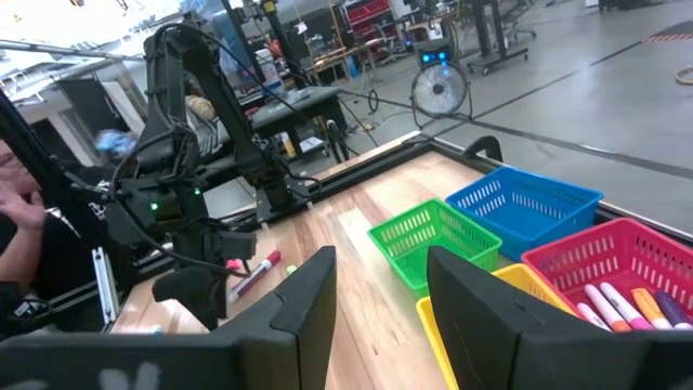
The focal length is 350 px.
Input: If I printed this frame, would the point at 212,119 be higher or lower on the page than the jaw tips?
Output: Higher.
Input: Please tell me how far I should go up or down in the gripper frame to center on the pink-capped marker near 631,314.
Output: 14.5 cm down.
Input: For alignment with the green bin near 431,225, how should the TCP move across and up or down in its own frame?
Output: 11.1 cm right and 16.2 cm down.
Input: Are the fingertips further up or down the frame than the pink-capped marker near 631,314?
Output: Up.
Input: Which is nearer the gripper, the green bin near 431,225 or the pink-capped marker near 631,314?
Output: The pink-capped marker.
